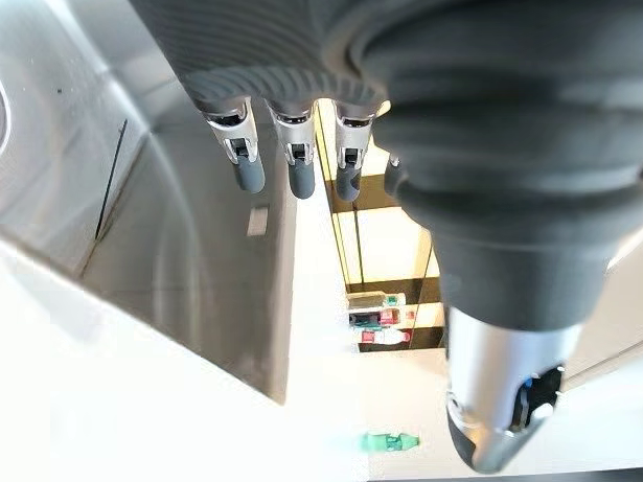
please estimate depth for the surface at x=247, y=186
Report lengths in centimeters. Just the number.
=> 17.1
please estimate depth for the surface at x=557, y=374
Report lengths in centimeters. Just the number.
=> 6.9
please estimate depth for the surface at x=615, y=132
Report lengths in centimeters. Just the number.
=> 4.6
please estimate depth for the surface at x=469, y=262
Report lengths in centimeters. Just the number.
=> 6.3
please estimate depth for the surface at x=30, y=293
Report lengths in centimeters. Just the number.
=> 14.0
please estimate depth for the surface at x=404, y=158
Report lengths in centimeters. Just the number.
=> 6.6
